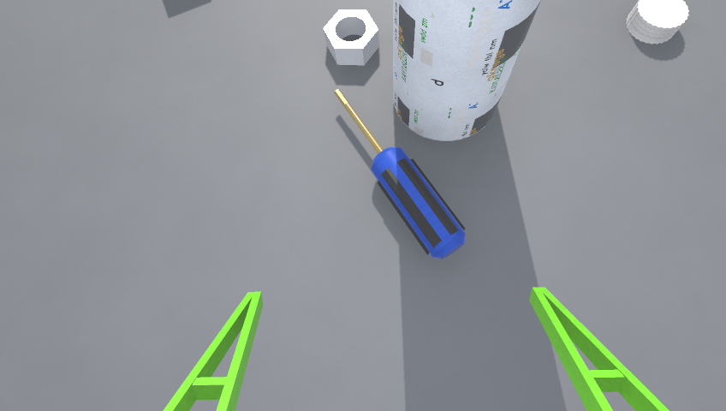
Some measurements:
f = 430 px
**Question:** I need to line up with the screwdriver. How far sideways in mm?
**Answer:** Right: 15 millimeters.

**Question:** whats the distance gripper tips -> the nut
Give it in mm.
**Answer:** Approximately 177 millimeters.

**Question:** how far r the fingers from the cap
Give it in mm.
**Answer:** Approximately 213 millimeters.

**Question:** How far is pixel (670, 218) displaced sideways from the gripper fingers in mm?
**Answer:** Right: 133 millimeters.

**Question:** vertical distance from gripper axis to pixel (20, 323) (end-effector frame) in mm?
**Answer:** Down: 71 millimeters.

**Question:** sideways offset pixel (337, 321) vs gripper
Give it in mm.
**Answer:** Left: 19 millimeters.

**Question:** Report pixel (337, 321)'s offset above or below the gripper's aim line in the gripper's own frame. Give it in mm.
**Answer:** Down: 64 millimeters.

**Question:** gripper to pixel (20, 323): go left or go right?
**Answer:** Left.

